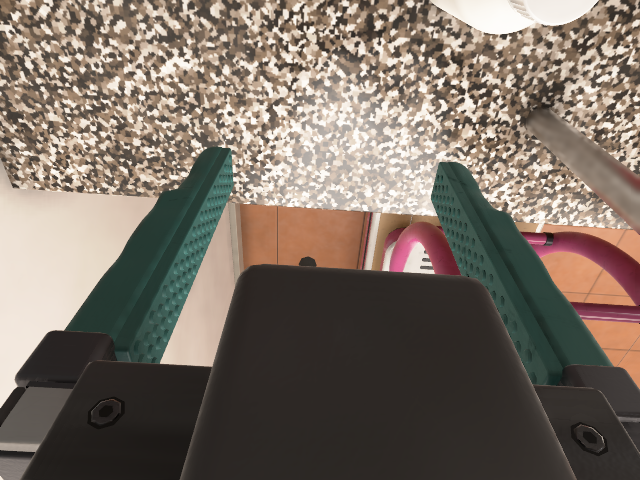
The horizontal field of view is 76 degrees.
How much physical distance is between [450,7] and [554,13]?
0.273ft

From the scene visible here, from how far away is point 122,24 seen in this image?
1.017ft

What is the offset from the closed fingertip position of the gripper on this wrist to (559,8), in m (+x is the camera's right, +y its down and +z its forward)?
(0.085, -0.061, -0.010)

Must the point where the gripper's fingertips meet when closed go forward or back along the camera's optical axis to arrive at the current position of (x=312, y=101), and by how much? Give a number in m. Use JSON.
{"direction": "forward", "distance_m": 0.172}

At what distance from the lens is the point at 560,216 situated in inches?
15.48

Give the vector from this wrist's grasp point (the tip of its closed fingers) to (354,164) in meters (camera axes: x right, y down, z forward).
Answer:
(0.025, -0.041, 0.203)

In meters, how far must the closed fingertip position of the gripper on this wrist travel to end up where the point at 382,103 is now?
0.196

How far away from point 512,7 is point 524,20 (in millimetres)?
28

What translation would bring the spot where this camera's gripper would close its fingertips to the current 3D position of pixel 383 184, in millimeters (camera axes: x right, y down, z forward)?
(53, -24, 213)

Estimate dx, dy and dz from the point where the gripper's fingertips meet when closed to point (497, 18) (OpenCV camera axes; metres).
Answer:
(0.078, -0.078, 0.029)

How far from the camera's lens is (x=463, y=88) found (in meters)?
0.329

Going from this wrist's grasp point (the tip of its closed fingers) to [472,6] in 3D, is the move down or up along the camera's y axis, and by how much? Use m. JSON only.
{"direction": "up", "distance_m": 0.086}

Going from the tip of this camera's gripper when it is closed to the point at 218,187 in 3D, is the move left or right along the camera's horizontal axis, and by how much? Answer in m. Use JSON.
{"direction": "left", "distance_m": 0.040}

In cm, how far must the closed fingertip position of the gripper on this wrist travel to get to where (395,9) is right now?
19.9

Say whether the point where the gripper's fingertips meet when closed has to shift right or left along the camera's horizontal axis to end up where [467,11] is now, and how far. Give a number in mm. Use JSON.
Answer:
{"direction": "right", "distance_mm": 67}

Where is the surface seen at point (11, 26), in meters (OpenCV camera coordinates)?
(-0.234, -0.162, 0.313)

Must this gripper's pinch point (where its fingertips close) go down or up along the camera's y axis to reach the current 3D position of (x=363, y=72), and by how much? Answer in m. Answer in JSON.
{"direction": "up", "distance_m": 0.105}

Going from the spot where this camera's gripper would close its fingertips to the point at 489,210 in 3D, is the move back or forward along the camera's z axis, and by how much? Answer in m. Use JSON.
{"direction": "back", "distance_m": 0.037}

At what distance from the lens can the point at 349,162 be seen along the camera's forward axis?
36.8 centimetres
